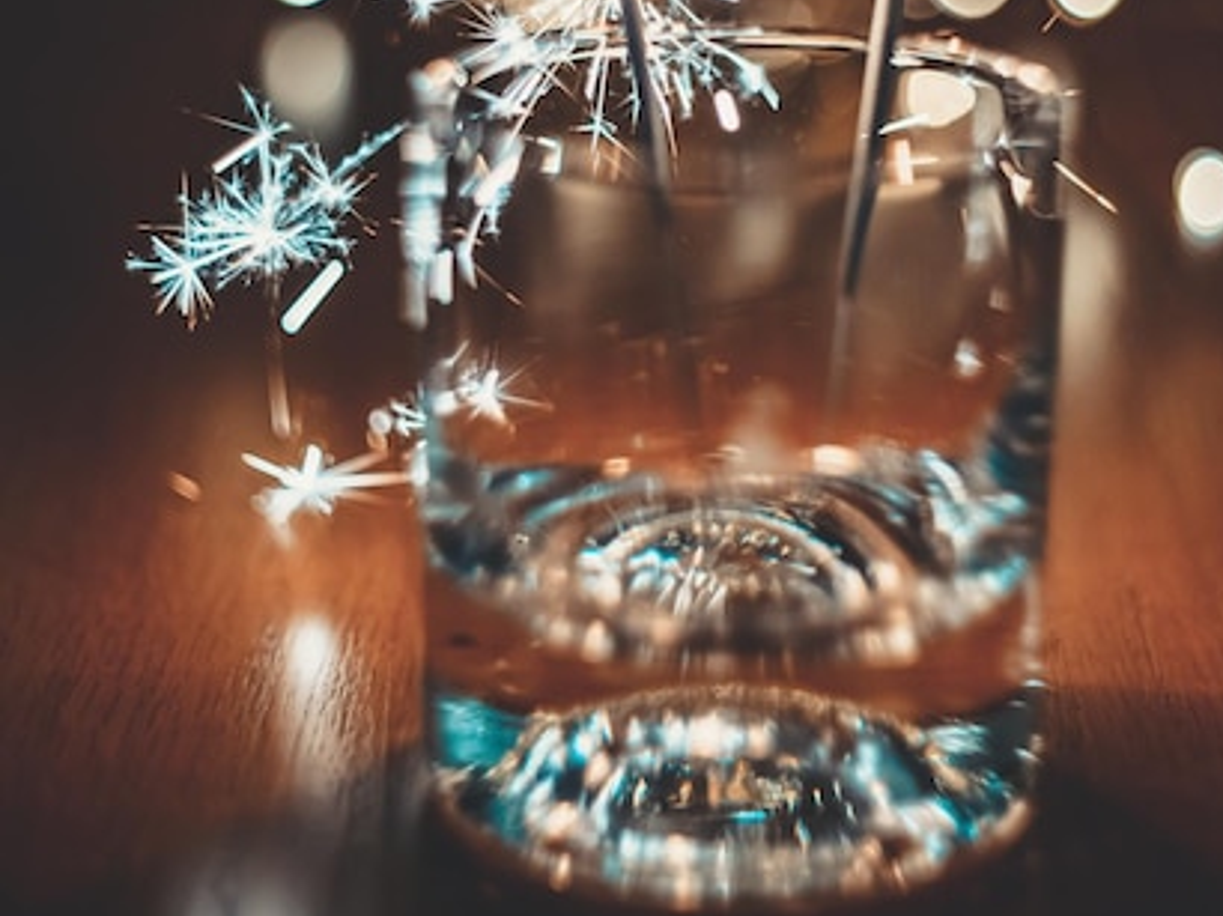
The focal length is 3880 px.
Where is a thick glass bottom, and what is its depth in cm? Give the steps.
Position in the image: (735, 792)
Endpoints: (436, 792), (1027, 792)
Size in pixels = 1027 - 436 = 591 px
Actual size: about 7.3 cm
Distance = focal length * actual size / size in pixels = 3880 * 7.3 / 591 = 47.9 cm
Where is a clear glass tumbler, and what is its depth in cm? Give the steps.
Position in the image: (738, 469)
Endpoints: (714, 905), (762, 34)
Size in pixels = sqrt((762 - 714)^2 + (905 - 34)^2) = 872 px
Actual size: about 10.8 cm
Distance = focal length * actual size / size in pixels = 3880 * 10.8 / 872 = 48.1 cm
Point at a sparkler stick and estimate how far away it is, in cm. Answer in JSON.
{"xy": [884, 49], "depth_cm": 47.6}
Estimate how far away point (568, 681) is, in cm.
47.1
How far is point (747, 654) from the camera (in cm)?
46.1
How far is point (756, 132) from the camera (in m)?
0.508
